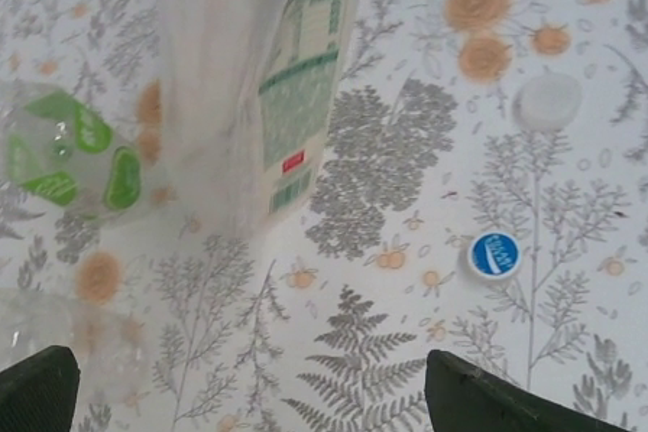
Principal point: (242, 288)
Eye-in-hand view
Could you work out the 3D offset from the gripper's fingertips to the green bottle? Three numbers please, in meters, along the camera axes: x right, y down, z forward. (-0.111, -0.099, 0.192)
